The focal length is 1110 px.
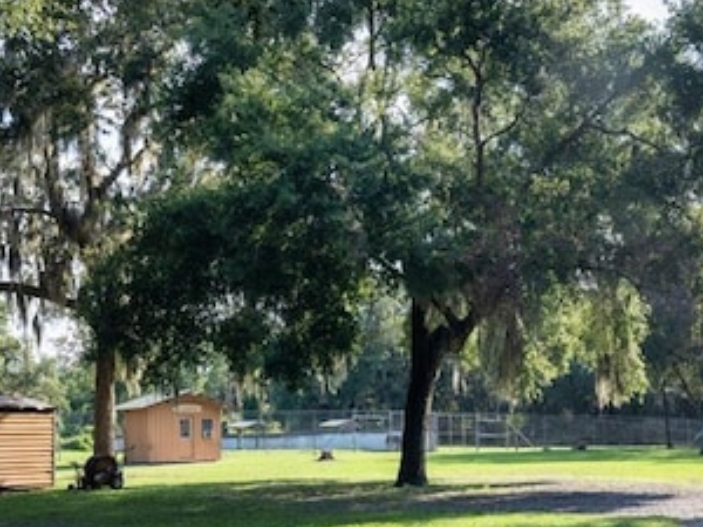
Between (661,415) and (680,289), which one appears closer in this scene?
(680,289)

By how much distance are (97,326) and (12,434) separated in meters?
5.60

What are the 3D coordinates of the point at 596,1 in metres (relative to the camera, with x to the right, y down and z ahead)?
(3.91, -4.21, 17.40)

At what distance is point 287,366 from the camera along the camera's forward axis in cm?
1733

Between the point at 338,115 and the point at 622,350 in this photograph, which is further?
the point at 622,350

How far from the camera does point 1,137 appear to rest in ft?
73.8

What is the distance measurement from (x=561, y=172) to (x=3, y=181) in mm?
11546

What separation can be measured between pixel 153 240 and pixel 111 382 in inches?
291

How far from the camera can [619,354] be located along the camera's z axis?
69.6ft

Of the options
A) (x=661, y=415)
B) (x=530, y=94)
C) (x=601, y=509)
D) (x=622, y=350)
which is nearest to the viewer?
(x=601, y=509)

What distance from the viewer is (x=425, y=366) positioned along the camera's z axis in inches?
787

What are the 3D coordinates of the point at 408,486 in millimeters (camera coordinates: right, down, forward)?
(1032, 3979, 19810)

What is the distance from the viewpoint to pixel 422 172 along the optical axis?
16.0 metres

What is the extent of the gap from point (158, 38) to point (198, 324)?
26.2 feet

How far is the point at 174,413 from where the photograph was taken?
40.8 meters

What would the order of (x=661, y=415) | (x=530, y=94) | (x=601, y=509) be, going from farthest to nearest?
1. (x=661, y=415)
2. (x=530, y=94)
3. (x=601, y=509)

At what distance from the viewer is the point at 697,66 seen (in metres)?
17.1

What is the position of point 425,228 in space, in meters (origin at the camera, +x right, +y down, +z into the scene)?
(1.03, -0.49, 15.41)

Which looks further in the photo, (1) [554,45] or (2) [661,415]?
(2) [661,415]

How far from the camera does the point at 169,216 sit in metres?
16.4

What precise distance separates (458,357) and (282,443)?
35.9m

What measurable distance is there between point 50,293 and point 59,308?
0.60 m

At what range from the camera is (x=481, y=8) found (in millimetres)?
16674
